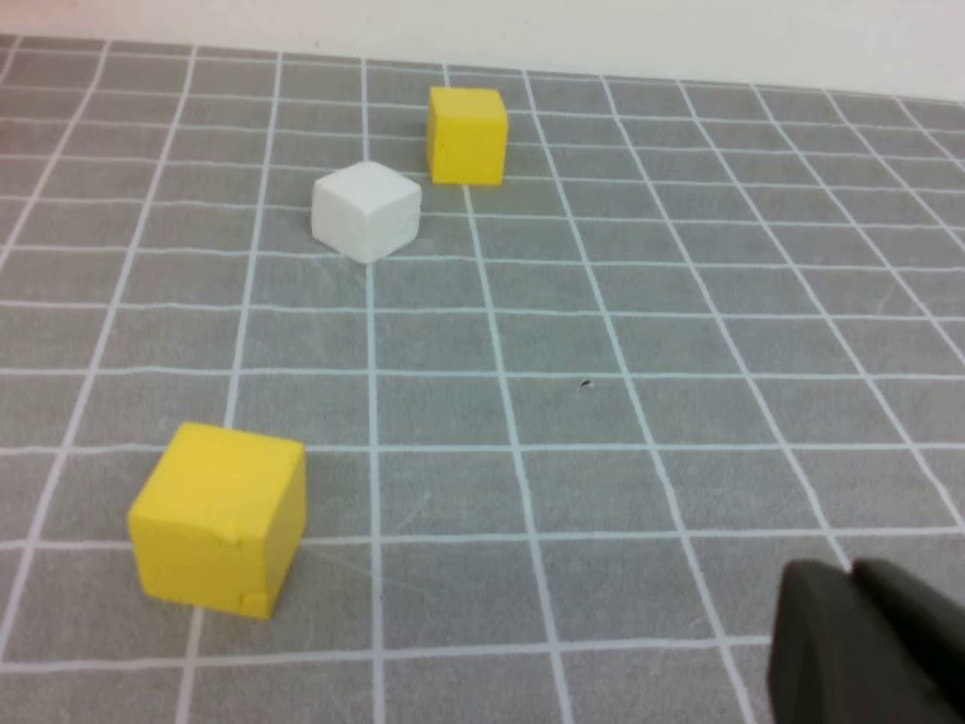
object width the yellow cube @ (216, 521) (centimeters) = 4.7
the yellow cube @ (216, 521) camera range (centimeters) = 22.5
